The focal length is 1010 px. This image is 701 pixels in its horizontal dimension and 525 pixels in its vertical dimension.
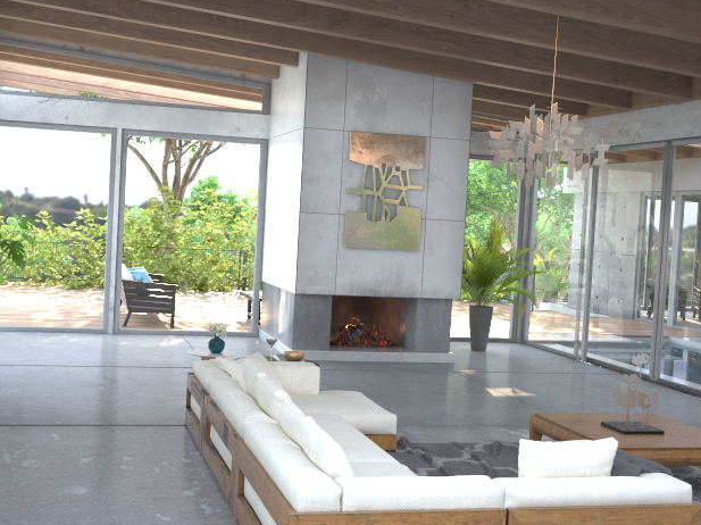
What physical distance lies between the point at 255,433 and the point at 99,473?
1491mm

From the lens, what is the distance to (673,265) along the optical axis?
37.1ft

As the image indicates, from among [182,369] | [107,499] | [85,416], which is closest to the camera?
[107,499]

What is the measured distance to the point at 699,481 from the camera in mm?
6912

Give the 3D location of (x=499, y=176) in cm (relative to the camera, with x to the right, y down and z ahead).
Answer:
(214, -123, 1454)

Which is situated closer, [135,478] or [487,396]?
[135,478]

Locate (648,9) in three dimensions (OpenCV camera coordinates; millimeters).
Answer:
(2351, -1998, 8013)

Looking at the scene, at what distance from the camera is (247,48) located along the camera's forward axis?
1178 centimetres

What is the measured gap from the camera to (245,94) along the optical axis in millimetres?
13476

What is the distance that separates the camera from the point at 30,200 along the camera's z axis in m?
12.8

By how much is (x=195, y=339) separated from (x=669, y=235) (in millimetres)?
5969

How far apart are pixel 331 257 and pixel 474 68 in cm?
269

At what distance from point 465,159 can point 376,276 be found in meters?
1.77

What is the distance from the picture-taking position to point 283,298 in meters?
12.3

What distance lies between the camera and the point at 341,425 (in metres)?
6.56

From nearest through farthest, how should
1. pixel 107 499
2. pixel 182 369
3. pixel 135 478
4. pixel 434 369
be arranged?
1. pixel 107 499
2. pixel 135 478
3. pixel 182 369
4. pixel 434 369

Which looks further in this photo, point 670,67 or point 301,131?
point 301,131

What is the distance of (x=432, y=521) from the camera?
172 inches

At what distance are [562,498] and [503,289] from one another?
9156 mm

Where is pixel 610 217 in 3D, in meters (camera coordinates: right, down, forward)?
(3.24, -0.56, 12.63)

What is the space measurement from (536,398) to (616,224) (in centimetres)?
342

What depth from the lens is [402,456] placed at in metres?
7.13

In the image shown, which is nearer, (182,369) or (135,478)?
(135,478)
